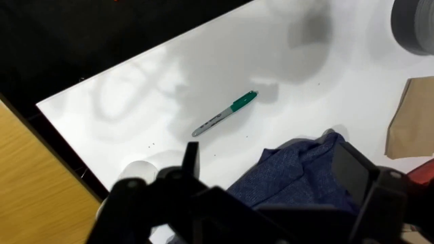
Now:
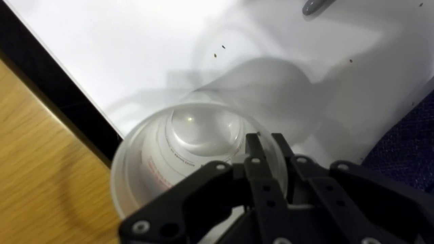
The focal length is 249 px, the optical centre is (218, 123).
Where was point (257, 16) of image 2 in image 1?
[169, 133]
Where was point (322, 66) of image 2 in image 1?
[200, 156]
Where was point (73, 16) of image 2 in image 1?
[77, 123]
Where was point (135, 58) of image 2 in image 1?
[107, 143]
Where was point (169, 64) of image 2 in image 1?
[124, 148]
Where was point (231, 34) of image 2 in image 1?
[156, 138]
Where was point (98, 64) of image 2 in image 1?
[87, 144]
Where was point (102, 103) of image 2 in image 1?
[87, 161]
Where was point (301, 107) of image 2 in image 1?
hidden
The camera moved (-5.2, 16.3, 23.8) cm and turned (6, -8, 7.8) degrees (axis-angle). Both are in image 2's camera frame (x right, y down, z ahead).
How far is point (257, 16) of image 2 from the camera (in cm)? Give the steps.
Same point in image 1: (169, 133)
Lens distortion: small
Corrected for the turn = (169, 133) rotated by (-6, 8, -7.8) degrees = (208, 163)
Parallax in y = 163 - 16 = 147 px
Pixels from centre = 163 - 123 = 40 px
Depth = (focal length × move down - pixels from centre × move ahead) / parallax = (249 × 16.3 - 40 × 23.8) / 147 = (4058.7 - 952) / 147 = 3106.7 / 147 = 21.1 cm
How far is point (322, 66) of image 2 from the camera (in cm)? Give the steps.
Same point in image 1: (200, 156)
Lens distortion: small
Corrected for the turn = (200, 156) rotated by (-6, 8, -7.8) degrees = (241, 183)
Parallax in y = 183 - 66 = 117 px
Pixels from centre = 183 - 123 = 60 px
Depth = (focal length × move down - pixels from centre × move ahead) / parallax = (249 × 16.3 - 60 × 23.8) / 117 = (4058.7 - 1428) / 117 = 2630.7 / 117 = 22.5 cm
